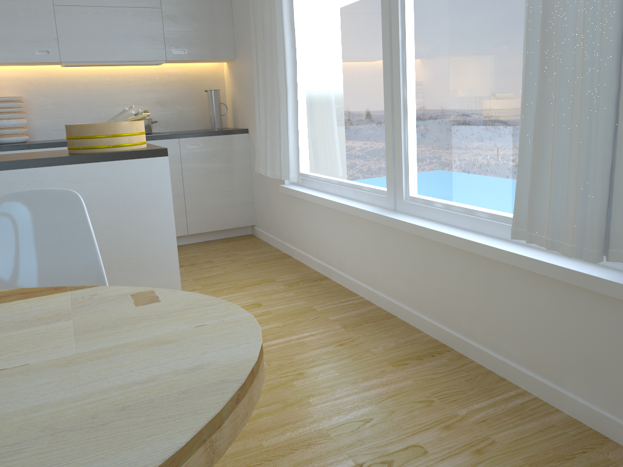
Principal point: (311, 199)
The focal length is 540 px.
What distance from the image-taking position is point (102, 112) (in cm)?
467

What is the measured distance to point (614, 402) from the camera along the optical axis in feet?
5.65

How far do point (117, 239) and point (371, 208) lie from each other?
51.5 inches

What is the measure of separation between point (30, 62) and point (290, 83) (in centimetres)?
205

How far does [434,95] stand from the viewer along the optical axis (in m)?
2.49

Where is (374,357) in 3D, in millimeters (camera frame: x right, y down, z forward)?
(279, 702, 2385)

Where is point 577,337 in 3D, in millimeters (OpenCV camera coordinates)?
(900, 466, 1821)

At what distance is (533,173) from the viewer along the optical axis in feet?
5.76

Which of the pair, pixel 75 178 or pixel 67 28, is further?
pixel 67 28

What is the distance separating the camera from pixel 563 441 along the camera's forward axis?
5.72 feet

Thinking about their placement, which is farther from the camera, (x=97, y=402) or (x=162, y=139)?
(x=162, y=139)

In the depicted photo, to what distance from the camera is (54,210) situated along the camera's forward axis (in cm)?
171

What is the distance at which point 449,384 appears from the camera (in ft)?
6.98

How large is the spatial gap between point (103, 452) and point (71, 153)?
222 centimetres

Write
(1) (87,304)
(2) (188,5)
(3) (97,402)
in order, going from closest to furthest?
(3) (97,402), (1) (87,304), (2) (188,5)

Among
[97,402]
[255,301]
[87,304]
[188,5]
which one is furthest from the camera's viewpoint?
[188,5]

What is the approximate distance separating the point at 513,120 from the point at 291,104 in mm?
1801

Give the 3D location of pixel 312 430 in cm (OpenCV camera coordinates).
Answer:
(0, 81, 188)

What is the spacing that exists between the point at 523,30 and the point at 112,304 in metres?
1.70

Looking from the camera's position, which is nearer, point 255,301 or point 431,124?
point 431,124

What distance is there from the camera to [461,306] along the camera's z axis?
7.72ft

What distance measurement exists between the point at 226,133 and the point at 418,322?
2.57m

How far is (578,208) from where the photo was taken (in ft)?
5.19
